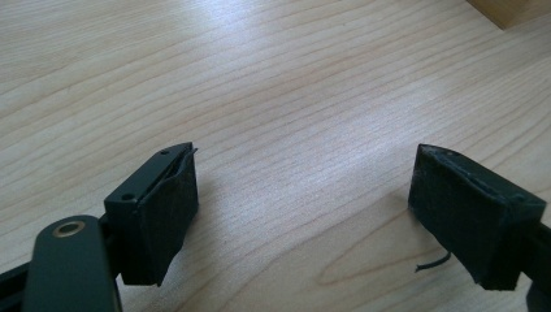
At what distance from the camera does the spot at 25,33 appear? Tell me briefly.
Answer: The spot at 25,33 sits 14.4 centimetres from the camera.
Please compute the straight-line distance between the spot at 128,213 and the spot at 500,265. Use a full sentence.
Answer: The 3D distance between the spot at 128,213 and the spot at 500,265 comes to 8.3 centimetres.
Determine whether the spot at 128,213 is positioned farther from the camera than the spot at 317,163. (Y/N)
Answer: N.
How far off is the spot at 300,76 from whoever took this picture? Use a full sentence.
Answer: The range from the camera to the spot at 300,76 is 13.1 centimetres.
Please tell me the depth of the spot at 364,215 as seen from the camera. Use a full sentence.
Answer: The spot at 364,215 has a depth from the camera of 10.3 centimetres.
Does the spot at 500,265 lie beyond 10 centimetres of the camera? (Y/N)
Answer: N.
Camera-to-spot at 194,60 range? Use a full sentence.
Answer: From the viewpoint of this photo, the spot at 194,60 is 13.6 centimetres away.
